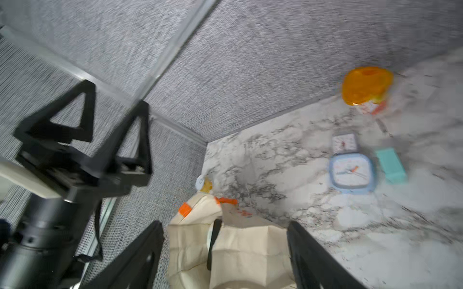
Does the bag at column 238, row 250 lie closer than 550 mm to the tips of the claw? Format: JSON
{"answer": true}
